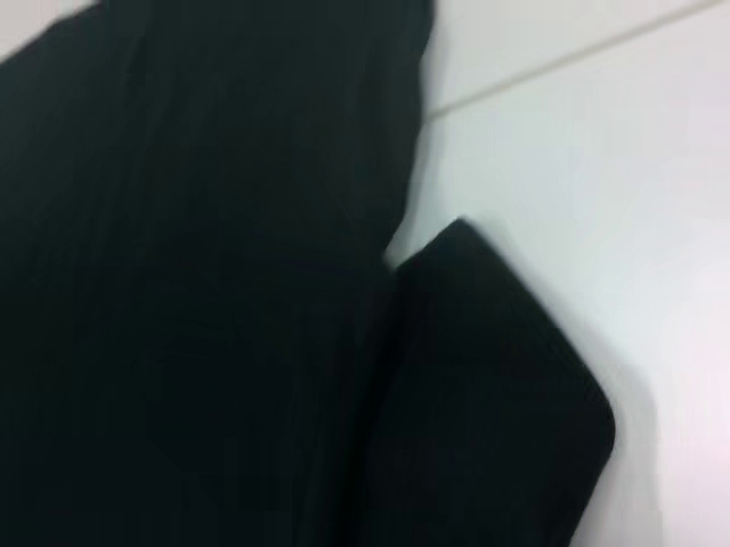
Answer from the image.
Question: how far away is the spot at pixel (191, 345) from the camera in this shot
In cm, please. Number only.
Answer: 33.3

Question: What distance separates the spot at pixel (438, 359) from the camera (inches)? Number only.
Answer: 10.3

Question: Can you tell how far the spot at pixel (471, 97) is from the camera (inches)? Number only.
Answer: 12.9

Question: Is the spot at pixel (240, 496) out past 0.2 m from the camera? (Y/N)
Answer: Y

